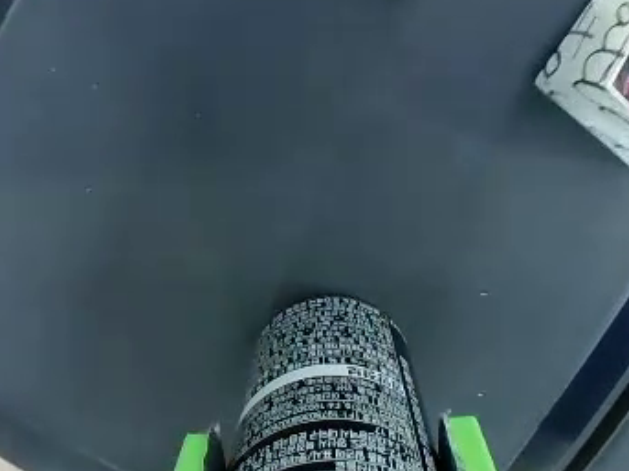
- What is the Euclidean distance between the surface at (x=417, y=220) and the surface at (x=450, y=197)?
- Just about 14 mm.
- How far apart, point to point, are the surface at (x=167, y=250) and the surface at (x=457, y=147)?
- I get 100 mm.
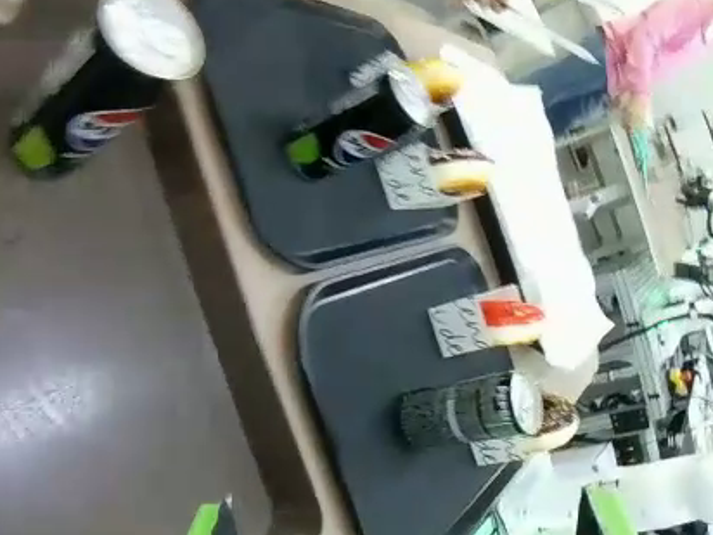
- What is the Euclidean distance between the surface at (x=443, y=293) and the surface at (x=438, y=71)?
- Just about 229 mm.
- How far apart, point to point, are the surface at (x=483, y=395) and the surface at (x=75, y=144)?
- I get 335 mm.
